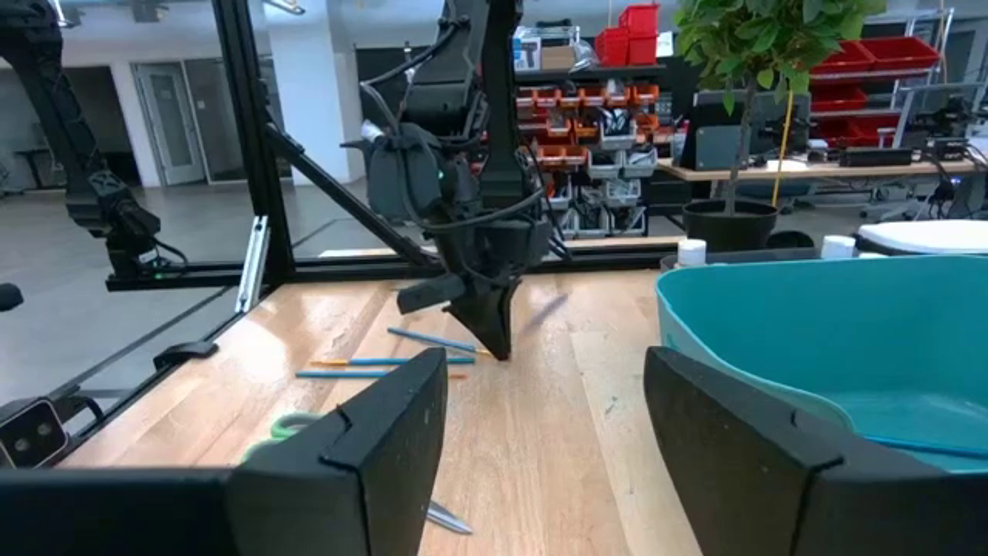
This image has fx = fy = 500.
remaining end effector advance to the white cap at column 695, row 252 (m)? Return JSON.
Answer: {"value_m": 0.346}
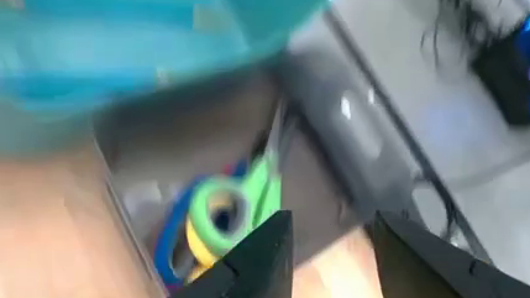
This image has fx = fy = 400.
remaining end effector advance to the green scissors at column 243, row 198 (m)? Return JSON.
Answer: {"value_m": 0.127}
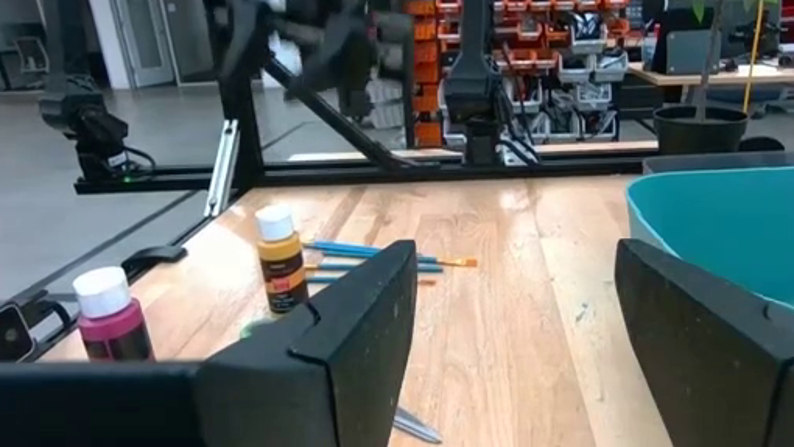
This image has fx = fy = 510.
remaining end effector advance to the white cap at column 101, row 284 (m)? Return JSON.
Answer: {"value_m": 0.127}
